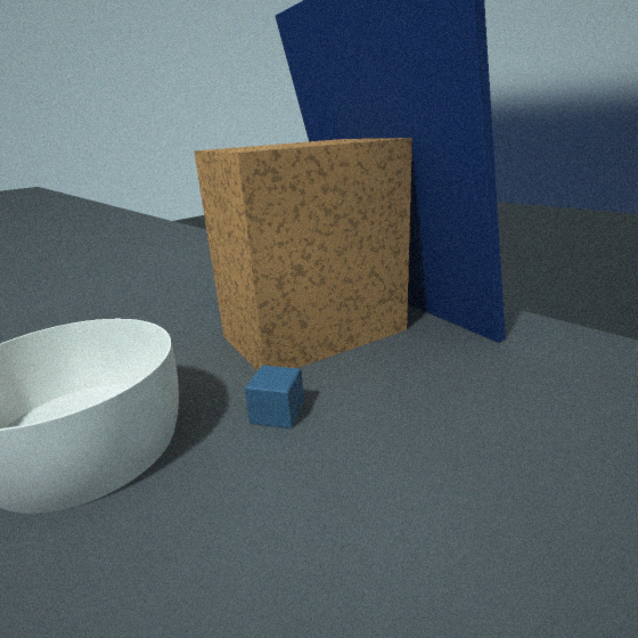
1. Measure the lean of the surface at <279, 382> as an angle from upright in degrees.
90 degrees
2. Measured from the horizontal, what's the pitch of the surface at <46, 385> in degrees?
79 degrees
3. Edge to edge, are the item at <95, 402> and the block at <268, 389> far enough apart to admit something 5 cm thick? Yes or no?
No
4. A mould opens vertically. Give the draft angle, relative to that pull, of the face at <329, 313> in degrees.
0 degrees
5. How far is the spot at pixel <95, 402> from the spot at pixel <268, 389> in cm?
9 cm
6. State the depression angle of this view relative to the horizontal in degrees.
24 degrees
